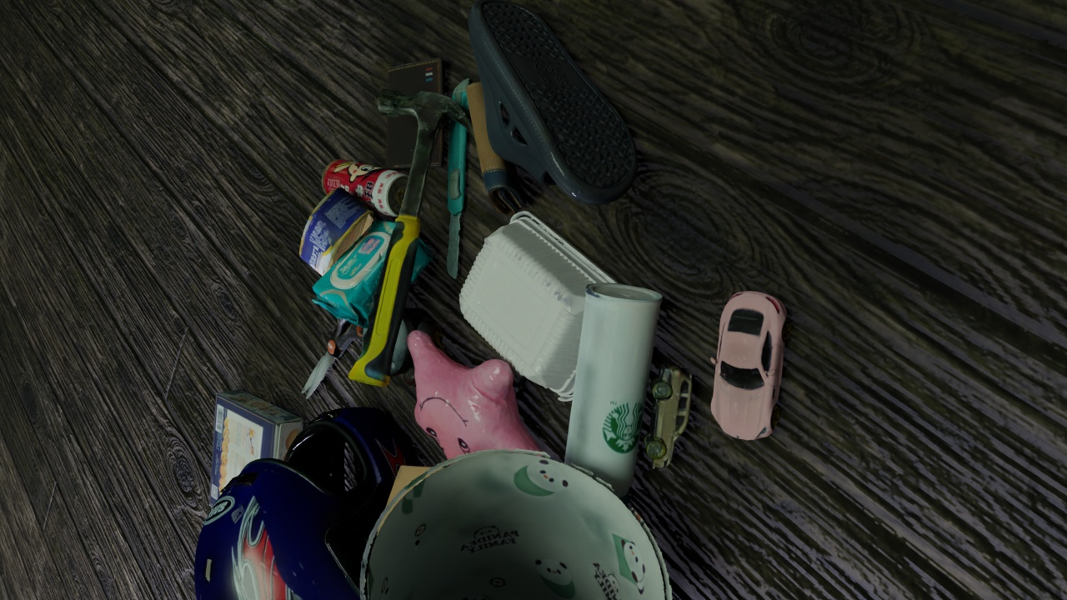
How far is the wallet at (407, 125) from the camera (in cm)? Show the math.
Opposite edges: (409, 63), (409, 167)
Actual size across the line of sight ≈ 12.3 cm
Size in the image = 167 - 63 = 104 px
Focal length ≈ 760 px
Depth = focal length · actual size / size in the image = 760 · 12.3 / 104 = 89.9 cm
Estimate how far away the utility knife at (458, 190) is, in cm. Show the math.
Opposite edges: (461, 82), (452, 278)
Actual size across the line of sight ≈ 22.0 cm
Size in the image = √((461 - 452)² + (278 - 82)²) = 196 px
Depth = focal length · actual size / size in the image = 760 · 22.0 / 196 = 85.3 cm
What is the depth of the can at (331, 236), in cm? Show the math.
Opposite edges: (359, 200), (300, 258)
Actual size across the line of sight ≈ 10.1 cm
Size in the image = √((359 - 300)² + (258 - 200)²) = 83 px
Depth = focal length · actual size / size in the image = 760 · 10.1 / 83 = 92.5 cm
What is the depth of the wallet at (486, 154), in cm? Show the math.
Opposite edges: (467, 85), (514, 214)
Actual size across the line of sight ≈ 13.9 cm
Size in the image = √((514 - 467)² + (214 - 85)²) = 137 px
Depth = focal length · actual size / size in the image = 760 · 13.9 / 137 = 77.1 cm
